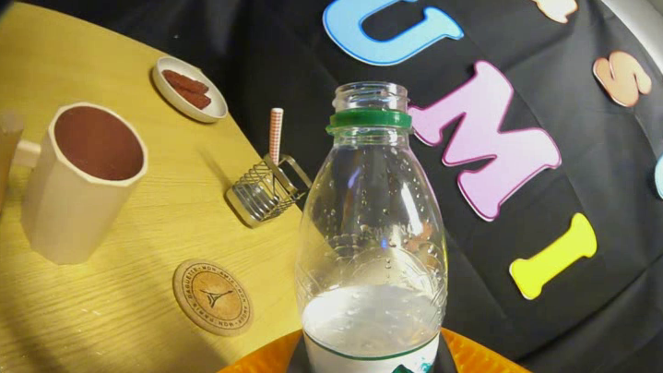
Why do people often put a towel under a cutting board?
A damp towel under the board keeps it from sliding around while they chop.
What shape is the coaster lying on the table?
The coaster is round and flat, like a disc.
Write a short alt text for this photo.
An open clear plastic bottle stands in front of a wooden table and a black cloth with colorful letters.
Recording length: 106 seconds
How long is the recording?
The recording is 106 seconds long.
the depth at the round cork coaster at pixel x=213, y=298? Give it in inches. Answer in JSON.
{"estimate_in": 10}
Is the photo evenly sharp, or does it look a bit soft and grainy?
A bit soft and grainy
Is it point x=456, y=49 or point x=492, y=359 that's closer to the camera? Answer in JSON.
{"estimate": "point x=492, y=359"}
